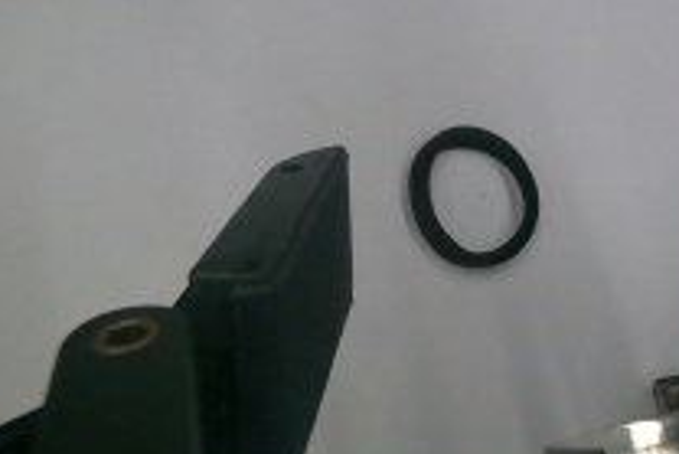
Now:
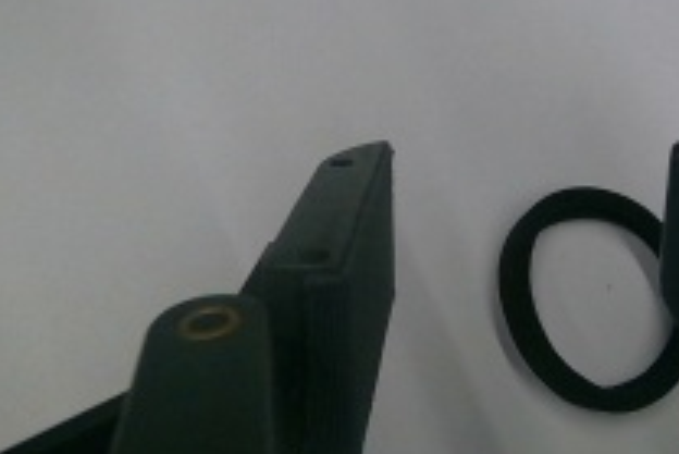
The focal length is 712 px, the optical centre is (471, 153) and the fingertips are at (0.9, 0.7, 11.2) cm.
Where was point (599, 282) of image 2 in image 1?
[475, 191]
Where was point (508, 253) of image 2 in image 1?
[416, 167]
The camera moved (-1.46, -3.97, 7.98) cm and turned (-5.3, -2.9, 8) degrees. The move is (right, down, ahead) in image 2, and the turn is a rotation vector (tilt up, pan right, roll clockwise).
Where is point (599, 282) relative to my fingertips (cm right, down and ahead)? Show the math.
In image 1: (475, 191)
Lens distortion: small
Corrected for the turn = (475, 191) rotated by (5.3, 2.9, -8) degrees = (512, 122)
Disparity in y = 122 - 282 = -160 px
Pixels from centre = 122 - 153 = -31 px
Depth = (focal length · move down - pixels from centre · move ahead) / disparity = (712 · (-3.97) - (-31) · 7.98) / (-160) = (-2826.64 - (-247.38)) / (-160) = -2579.26 / (-160) = 16.1 cm
Right of the camera = (x - centre x) · depth / focal length = (599 - 471) · 16.1 / 712 = 2.9 cm
Down from the camera = (y - centre y) · depth / focal length = (282 - 153) · 16.1 / 712 = 2.9 cm
Offset = (right, down, depth) - fingertips = (2.9, 2.9, 16.1) - (0.9, 0.7, 11.2) = (2.0, 2.2, 4.9) cm
Between the fingers? no
